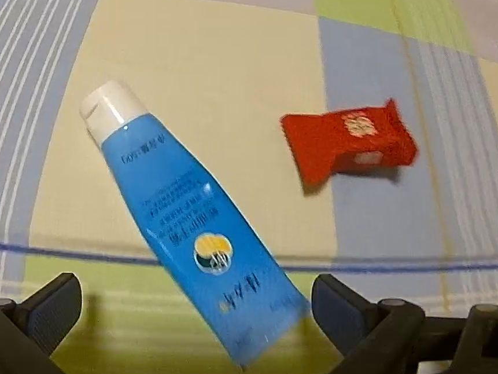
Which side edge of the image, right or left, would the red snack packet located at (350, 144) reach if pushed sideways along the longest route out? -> left
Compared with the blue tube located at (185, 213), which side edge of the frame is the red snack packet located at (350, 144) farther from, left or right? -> left
